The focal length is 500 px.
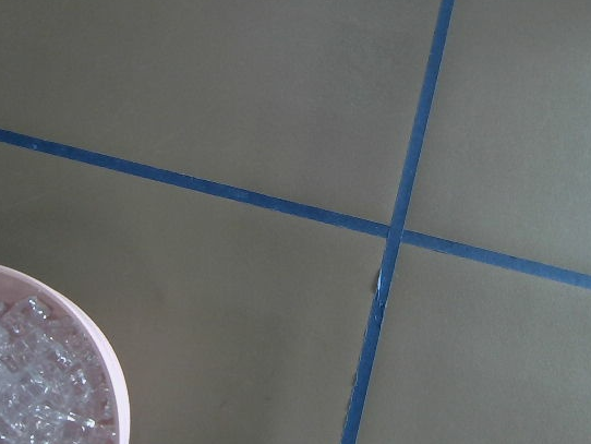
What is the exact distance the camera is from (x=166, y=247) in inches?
15.07

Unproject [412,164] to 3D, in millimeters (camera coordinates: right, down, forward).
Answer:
(91, -45, 392)

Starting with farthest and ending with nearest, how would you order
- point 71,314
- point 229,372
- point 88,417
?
point 229,372 > point 88,417 > point 71,314

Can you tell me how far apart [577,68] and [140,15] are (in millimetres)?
359

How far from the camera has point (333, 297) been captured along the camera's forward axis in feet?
1.24

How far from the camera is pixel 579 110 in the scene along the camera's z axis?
0.40m

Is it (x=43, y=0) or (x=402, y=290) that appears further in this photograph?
(x=43, y=0)

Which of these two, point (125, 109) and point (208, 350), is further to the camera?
point (125, 109)

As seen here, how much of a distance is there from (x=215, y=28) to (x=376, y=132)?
0.16 m

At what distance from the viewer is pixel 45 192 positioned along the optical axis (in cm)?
39.0

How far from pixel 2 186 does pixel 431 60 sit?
1.160 ft

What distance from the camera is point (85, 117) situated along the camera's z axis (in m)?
0.40

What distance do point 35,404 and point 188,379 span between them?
9.9 cm

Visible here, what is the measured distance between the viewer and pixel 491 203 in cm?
38.7

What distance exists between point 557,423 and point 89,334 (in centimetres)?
32.3

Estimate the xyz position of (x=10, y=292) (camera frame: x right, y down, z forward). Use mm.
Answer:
(-186, 46, 328)

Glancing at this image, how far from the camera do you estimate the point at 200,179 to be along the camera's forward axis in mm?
391

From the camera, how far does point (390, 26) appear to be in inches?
16.15

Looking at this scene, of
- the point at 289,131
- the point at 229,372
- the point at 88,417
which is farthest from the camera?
the point at 289,131

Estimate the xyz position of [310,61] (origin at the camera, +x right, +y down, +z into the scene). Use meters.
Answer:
(0.012, -0.130, 0.406)

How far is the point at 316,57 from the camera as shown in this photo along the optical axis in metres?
0.41

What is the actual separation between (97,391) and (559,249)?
0.34m

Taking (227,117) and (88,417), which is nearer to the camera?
(88,417)
